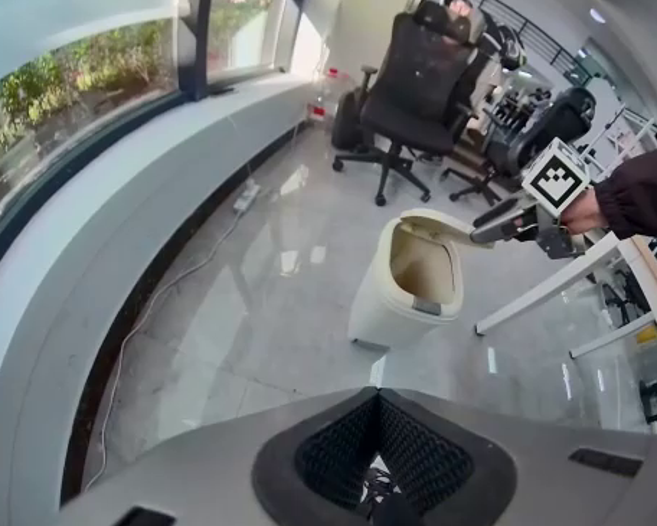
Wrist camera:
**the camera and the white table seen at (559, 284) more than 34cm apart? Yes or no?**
Yes

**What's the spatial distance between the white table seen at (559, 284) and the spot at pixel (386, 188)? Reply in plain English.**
roughly 110.0cm

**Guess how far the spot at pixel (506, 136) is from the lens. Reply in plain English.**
Roughly 109.1cm from the viewpoint.

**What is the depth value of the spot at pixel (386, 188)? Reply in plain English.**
The camera is 133.8cm from the spot at pixel (386, 188).

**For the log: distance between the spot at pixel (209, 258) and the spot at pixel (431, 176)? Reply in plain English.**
Somewhere around 165.5cm.

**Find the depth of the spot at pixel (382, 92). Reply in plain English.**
That's 111.8cm.

